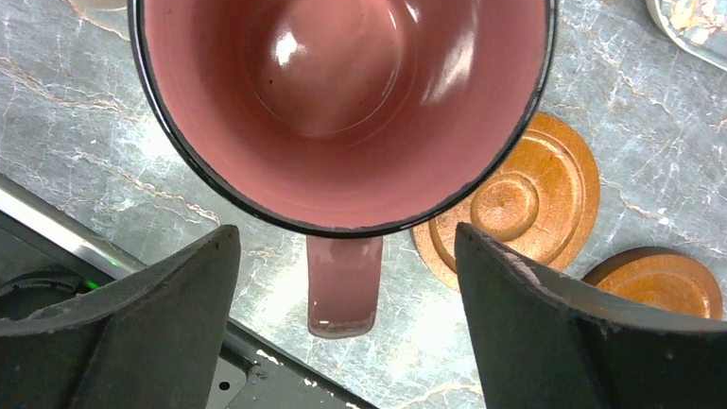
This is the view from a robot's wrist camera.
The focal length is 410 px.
**Estimate the straight-line distance from the gripper tips to the orange-brown coaster seen at (533, 206). Tell me briefly.**
Something like 5.3 inches.

**Along the approach axis only, how far from the fingertips to the pink mug seen at (341, 69)? Tell me briefly.**
Something like 3.0 inches.

